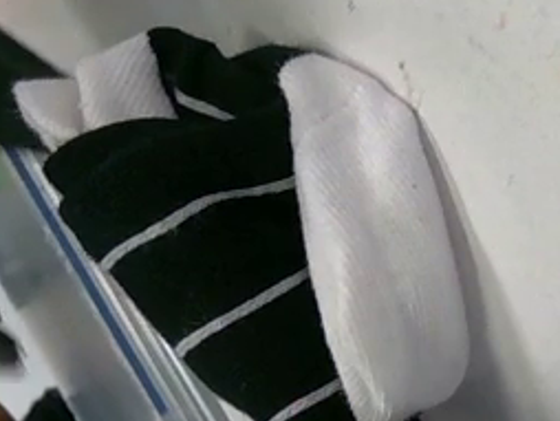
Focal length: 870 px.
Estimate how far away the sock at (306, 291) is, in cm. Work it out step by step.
Physical span ~ 4.3 cm
Endpoints: (188, 365), (439, 210)
Span in the image = sqrt((439 - 188)**2 + (365 - 210)**2) = 295 px
Distance from the camera = focal length * physical span / span in the image = 870 * 4.3 / 295 = 12.7 cm
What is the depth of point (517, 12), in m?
0.089
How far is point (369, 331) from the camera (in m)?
0.116
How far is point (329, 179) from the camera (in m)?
0.115
